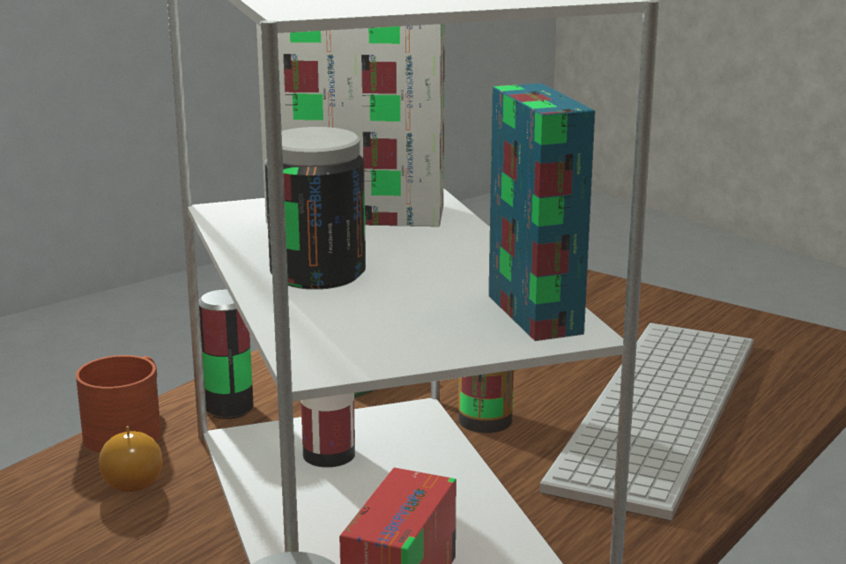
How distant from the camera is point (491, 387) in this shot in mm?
1342

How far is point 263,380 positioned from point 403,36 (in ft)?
1.675

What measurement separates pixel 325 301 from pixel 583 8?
1.064ft

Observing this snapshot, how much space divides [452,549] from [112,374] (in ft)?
1.513

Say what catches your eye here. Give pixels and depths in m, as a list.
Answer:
- keyboard [663,422]: 1.347 m
- box [404,522]: 1.031 m

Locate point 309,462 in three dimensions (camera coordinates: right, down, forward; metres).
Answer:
(-0.114, 0.181, 1.283)

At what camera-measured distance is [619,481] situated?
97.8 centimetres

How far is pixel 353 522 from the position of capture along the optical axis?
103.1 cm

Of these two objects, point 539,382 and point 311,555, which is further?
point 539,382

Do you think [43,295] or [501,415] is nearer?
[501,415]

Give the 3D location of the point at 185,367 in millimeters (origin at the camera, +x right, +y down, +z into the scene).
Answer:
(-648, 235, 3486)

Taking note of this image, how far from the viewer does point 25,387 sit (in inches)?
132.79

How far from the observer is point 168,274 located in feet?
13.654

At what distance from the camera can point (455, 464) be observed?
4.207 feet

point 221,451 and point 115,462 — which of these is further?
point 221,451

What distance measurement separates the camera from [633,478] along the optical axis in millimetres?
1239

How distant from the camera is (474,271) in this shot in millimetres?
1085

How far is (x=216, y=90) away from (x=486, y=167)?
1.272 metres
